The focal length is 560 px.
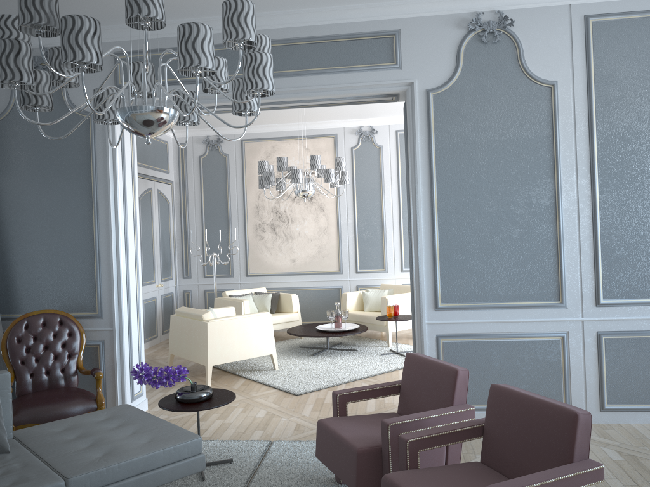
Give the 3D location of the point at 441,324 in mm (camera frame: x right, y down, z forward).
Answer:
(758, 595, 3662)

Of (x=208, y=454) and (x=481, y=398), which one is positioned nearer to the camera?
(x=208, y=454)

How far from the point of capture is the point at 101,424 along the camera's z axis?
278 centimetres

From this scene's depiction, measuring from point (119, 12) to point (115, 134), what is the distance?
808 millimetres

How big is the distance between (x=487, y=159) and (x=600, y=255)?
928 mm

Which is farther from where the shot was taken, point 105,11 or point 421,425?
point 105,11

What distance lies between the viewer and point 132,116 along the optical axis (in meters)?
2.02

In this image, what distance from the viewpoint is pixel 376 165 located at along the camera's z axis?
7333 mm

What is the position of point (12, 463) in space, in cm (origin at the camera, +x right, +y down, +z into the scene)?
(-129, 95, 232)

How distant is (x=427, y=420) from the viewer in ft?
7.91

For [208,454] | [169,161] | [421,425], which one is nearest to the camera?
[421,425]

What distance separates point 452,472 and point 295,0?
2.85m

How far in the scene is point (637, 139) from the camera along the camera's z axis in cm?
352

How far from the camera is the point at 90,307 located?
394 centimetres

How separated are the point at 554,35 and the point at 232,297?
4.53m

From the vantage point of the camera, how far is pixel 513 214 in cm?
361

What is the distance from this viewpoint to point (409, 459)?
215cm

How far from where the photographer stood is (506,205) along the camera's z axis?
142 inches

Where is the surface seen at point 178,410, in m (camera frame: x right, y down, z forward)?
(-0.75, 0.90, 2.88)

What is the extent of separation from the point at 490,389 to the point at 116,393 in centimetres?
271

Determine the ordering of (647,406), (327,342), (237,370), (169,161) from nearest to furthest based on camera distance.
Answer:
(647,406) < (237,370) < (327,342) < (169,161)

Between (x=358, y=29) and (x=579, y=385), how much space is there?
106 inches

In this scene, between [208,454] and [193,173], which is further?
[193,173]
